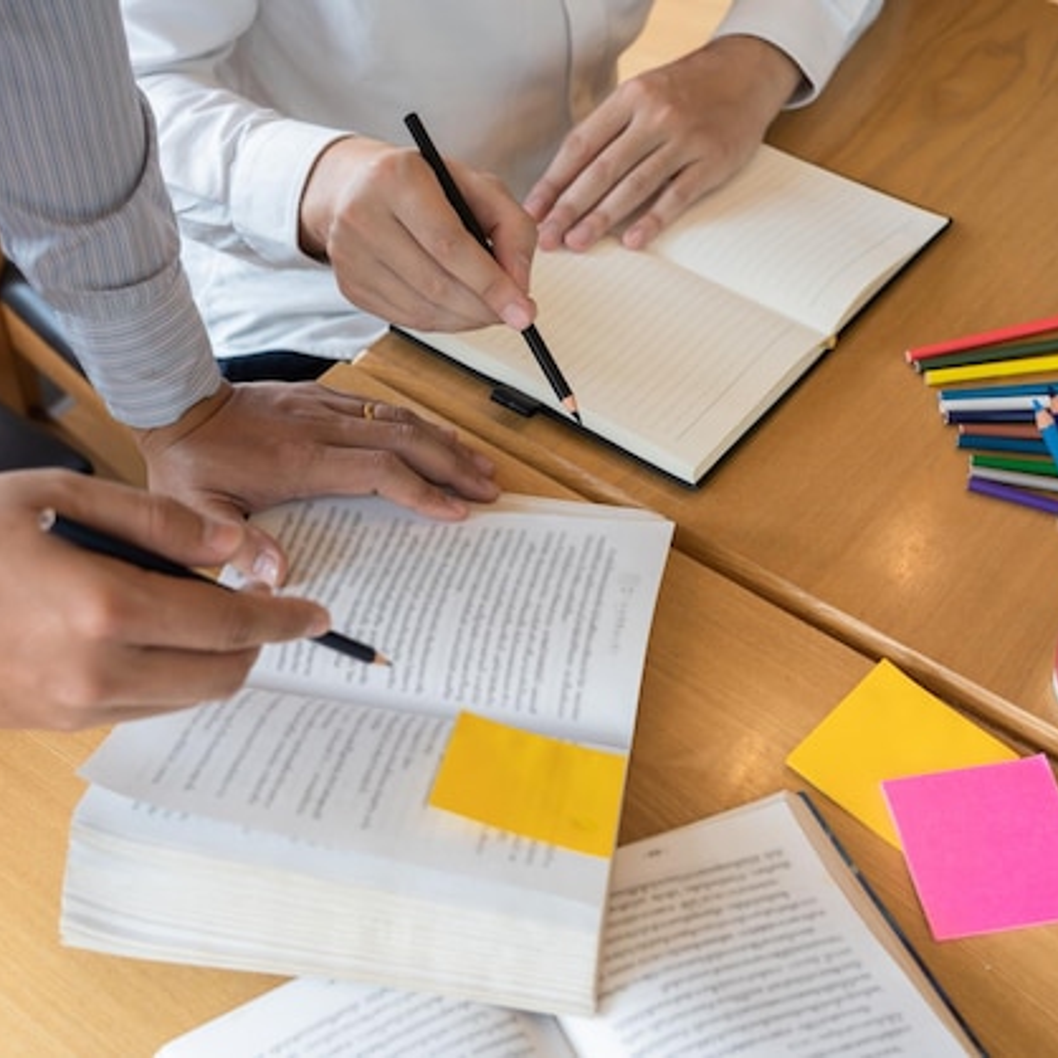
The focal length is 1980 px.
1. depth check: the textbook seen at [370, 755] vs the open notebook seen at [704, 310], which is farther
The open notebook sits farther back.
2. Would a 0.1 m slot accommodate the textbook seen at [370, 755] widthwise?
no
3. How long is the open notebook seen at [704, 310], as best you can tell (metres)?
I'd put the open notebook seen at [704, 310] at 0.258 m.
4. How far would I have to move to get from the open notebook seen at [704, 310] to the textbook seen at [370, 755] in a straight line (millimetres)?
Best guess: 372 mm.
